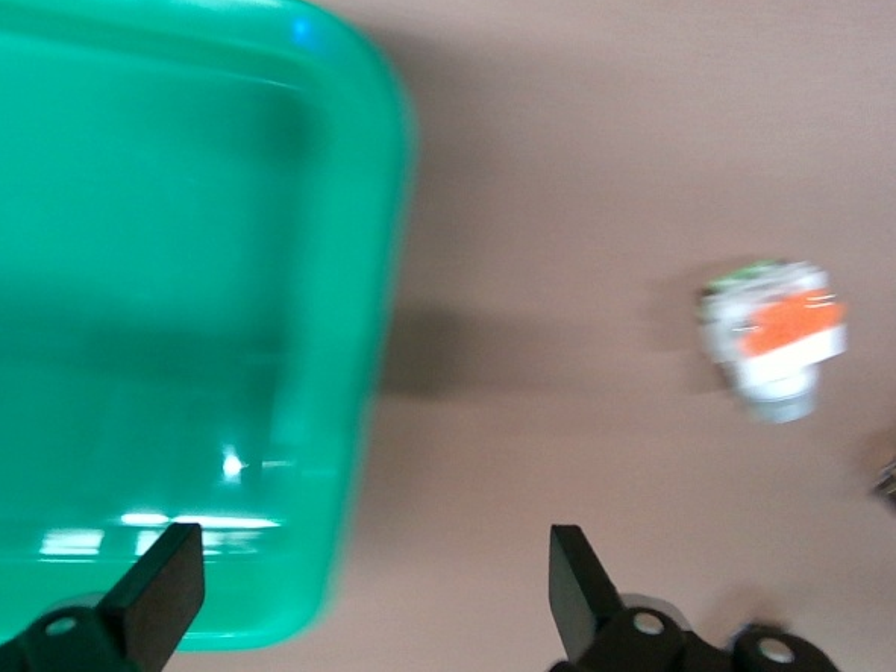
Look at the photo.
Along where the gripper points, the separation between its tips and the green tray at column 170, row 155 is 0.03 m.
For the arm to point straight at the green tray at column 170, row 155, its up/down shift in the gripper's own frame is 0.11 m up.
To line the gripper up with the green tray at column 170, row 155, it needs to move 0.07 m left.
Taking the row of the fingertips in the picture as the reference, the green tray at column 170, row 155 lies above it.
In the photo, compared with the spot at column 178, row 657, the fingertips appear higher.
